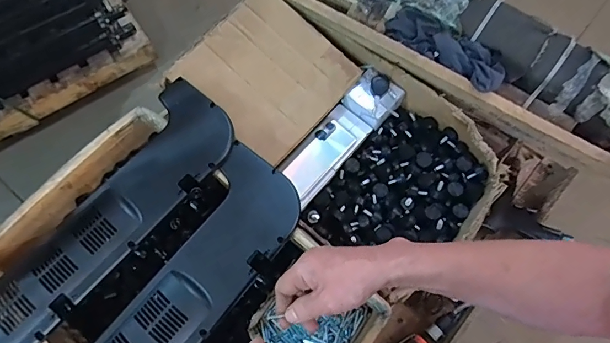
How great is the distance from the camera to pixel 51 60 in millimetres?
1575

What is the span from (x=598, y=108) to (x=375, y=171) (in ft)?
1.267

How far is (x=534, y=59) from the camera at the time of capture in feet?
2.408

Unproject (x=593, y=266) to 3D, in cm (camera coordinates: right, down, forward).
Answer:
(26.7, 8.8, 39.2)

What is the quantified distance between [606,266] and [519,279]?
77 mm

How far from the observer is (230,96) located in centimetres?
75.4

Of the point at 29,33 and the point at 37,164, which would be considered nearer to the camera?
the point at 29,33

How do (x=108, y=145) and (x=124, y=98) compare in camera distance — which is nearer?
(x=108, y=145)

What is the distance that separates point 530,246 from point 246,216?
377 mm

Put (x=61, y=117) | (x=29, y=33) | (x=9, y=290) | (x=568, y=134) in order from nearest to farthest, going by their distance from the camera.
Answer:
(x=9, y=290) < (x=568, y=134) < (x=29, y=33) < (x=61, y=117)

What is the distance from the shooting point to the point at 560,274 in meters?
0.414

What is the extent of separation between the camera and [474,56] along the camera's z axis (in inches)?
29.65

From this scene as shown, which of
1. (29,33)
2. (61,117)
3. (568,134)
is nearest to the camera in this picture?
(568,134)

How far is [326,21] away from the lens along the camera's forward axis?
2.610ft

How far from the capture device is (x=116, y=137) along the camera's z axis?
2.288ft

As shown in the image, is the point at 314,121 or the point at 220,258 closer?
the point at 220,258

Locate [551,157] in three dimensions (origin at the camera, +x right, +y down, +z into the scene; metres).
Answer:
(0.527, -0.029, 0.907)

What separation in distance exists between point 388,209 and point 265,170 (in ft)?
0.768

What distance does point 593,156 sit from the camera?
698 mm

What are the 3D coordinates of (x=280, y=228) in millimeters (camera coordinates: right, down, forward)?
(-36, 84, 622)

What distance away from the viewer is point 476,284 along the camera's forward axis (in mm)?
452

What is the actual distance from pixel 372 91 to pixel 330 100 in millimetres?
82

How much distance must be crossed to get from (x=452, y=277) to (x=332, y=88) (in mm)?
437
